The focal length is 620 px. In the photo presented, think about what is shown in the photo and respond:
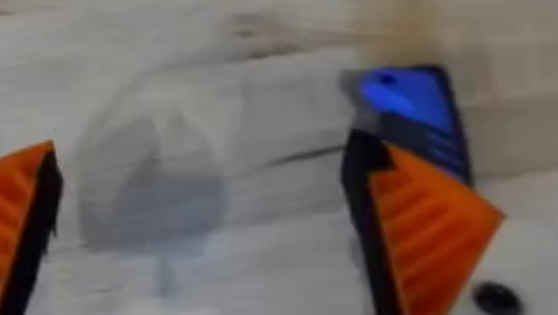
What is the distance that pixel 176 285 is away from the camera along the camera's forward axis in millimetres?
350

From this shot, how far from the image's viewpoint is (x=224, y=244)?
1.174 ft

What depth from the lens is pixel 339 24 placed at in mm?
382

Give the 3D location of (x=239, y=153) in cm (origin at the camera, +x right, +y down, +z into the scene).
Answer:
(-2.4, -0.2, 36.4)

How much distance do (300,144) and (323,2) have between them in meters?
0.088

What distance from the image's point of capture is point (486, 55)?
0.399 m

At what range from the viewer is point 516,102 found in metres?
0.401

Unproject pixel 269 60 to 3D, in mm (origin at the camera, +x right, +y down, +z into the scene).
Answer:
(-6, -58, 372)

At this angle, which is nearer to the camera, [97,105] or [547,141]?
[97,105]

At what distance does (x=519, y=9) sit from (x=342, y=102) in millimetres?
126

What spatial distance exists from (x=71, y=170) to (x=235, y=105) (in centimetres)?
10.3

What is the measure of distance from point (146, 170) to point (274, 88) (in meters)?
0.090

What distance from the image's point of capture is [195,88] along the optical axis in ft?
1.185

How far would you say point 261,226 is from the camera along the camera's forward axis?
363 millimetres

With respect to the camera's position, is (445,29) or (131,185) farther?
(445,29)

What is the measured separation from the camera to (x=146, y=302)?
0.346 metres

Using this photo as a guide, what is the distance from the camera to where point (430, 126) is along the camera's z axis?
1.157 ft

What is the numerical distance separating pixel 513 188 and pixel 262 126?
0.155 metres

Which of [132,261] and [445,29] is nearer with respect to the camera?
[132,261]

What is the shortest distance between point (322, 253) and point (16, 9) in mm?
229

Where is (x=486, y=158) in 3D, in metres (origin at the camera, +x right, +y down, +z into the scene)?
(0.122, 0.000, 0.394)
